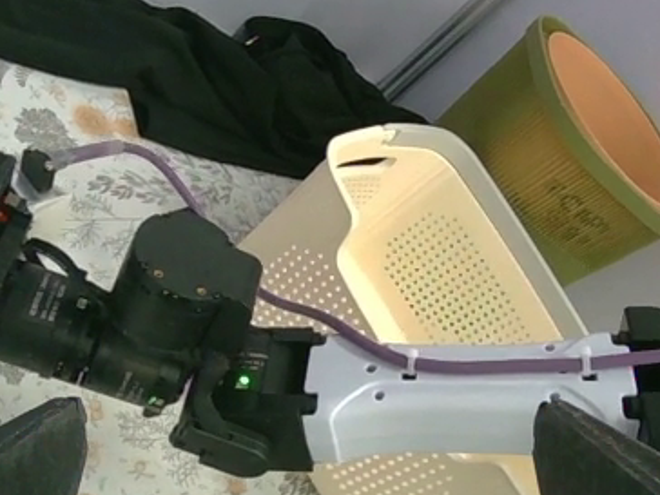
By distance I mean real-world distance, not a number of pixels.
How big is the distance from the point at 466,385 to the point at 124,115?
0.51m

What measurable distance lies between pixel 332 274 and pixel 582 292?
49.9 centimetres

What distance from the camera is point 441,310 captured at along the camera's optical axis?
86.8 cm

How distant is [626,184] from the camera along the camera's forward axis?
2.547 ft

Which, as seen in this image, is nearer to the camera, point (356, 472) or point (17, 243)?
point (17, 243)

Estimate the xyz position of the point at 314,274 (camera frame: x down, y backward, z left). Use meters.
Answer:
(0.023, -0.640, 0.013)

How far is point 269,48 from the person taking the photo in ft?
3.24

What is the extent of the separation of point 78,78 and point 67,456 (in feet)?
2.30

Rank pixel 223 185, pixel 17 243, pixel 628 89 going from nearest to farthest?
pixel 17 243 → pixel 223 185 → pixel 628 89

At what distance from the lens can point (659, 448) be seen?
36.7 cm

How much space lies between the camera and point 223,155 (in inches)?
34.04

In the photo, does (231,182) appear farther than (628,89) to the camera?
No

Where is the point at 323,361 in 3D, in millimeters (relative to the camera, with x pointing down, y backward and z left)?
(65, -437, 4)

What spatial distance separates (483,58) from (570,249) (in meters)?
0.42

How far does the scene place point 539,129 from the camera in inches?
31.36

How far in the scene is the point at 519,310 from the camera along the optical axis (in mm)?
817

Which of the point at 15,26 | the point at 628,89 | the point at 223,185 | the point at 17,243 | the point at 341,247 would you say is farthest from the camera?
the point at 628,89

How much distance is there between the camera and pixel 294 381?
43.0 cm

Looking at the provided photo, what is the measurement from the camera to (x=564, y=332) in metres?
0.80

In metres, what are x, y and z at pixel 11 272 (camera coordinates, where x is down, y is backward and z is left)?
(0.013, -0.404, 0.166)

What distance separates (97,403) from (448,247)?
418mm

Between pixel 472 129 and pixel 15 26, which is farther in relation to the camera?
pixel 472 129

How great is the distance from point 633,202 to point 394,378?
1.528 ft
